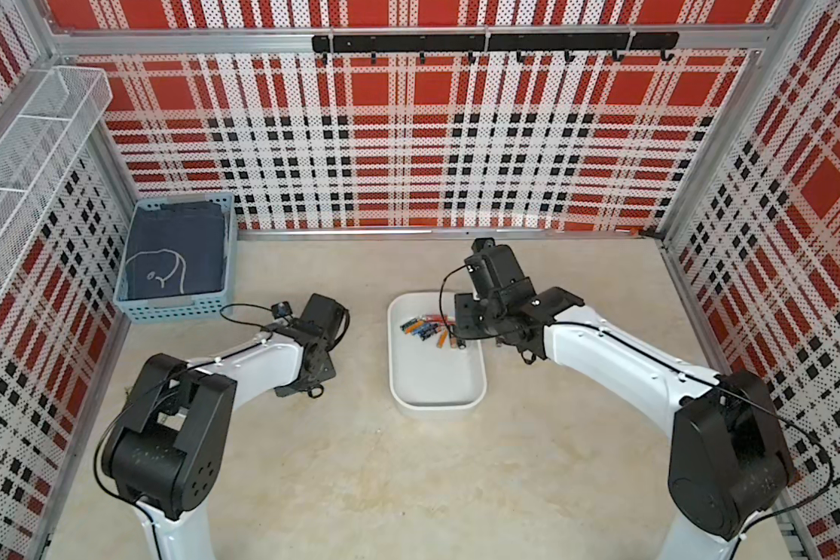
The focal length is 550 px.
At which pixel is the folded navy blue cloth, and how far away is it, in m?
(174, 251), 1.095 m
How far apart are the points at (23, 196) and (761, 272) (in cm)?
117.1
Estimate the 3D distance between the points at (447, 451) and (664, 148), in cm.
74.7
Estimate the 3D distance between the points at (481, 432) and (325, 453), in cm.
26.6
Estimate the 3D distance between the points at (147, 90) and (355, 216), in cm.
49.4
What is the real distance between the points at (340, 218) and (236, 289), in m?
0.292
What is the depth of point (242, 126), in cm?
107.3
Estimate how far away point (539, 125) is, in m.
1.085
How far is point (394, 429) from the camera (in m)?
0.942
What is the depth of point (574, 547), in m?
0.816
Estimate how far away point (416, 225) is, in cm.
129.9
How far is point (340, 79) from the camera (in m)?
0.996
